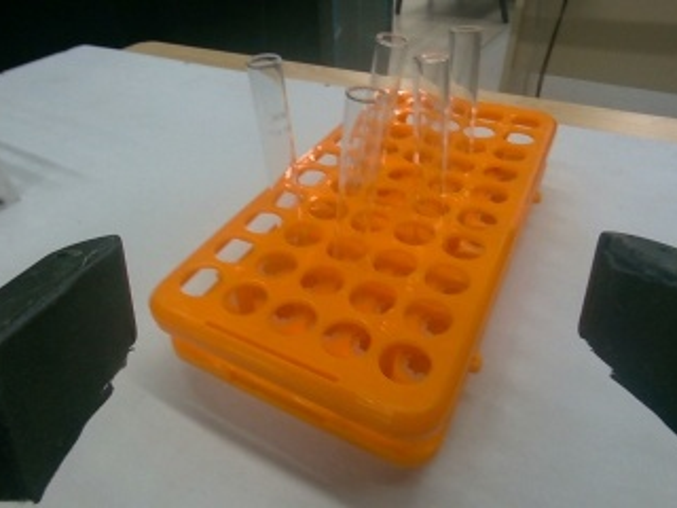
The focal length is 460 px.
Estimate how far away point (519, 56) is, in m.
1.44
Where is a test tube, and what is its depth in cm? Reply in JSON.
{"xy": [265, 64], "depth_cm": 19.4}
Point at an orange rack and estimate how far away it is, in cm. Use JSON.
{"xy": [324, 305], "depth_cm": 17.7}
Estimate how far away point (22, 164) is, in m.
0.39
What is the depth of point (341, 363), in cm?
15.7
